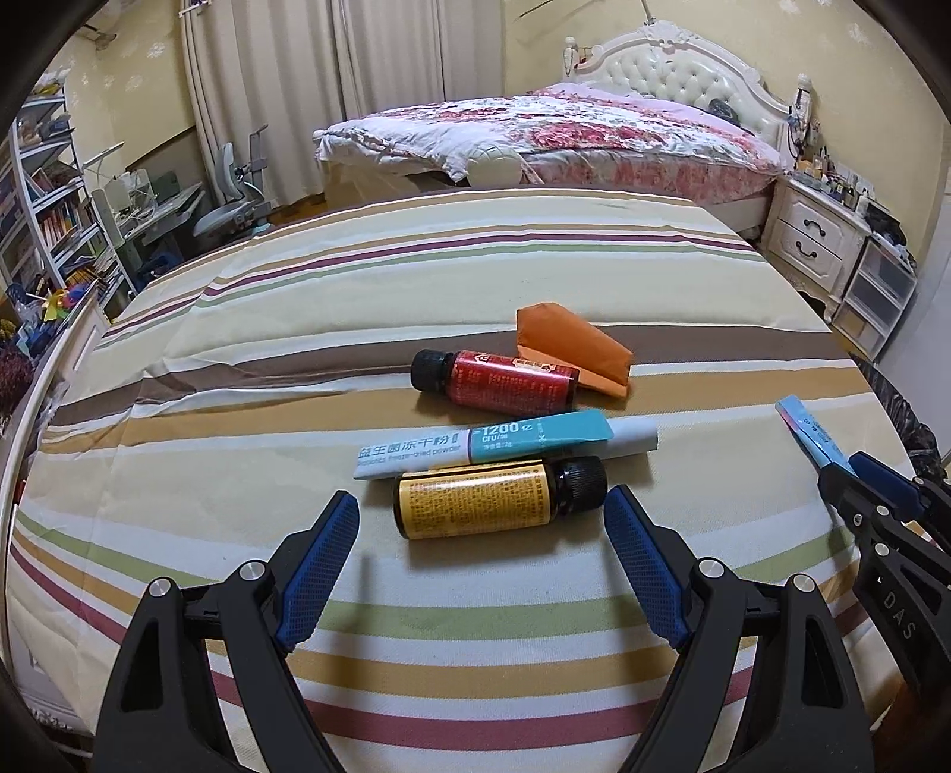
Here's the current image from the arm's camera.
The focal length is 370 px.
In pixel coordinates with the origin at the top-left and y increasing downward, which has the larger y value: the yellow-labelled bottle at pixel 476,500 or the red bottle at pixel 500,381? the yellow-labelled bottle
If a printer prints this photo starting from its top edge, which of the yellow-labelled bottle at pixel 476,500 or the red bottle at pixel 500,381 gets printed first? the red bottle
